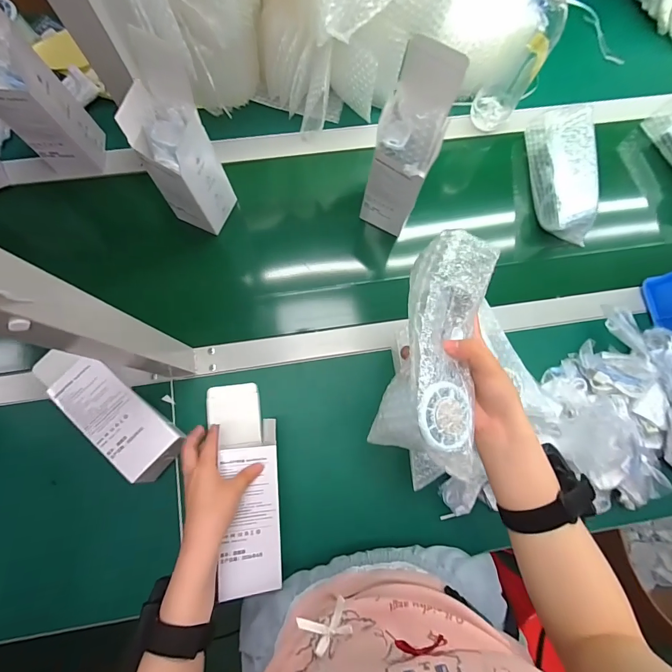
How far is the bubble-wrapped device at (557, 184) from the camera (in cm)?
59.4
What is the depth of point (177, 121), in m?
0.447
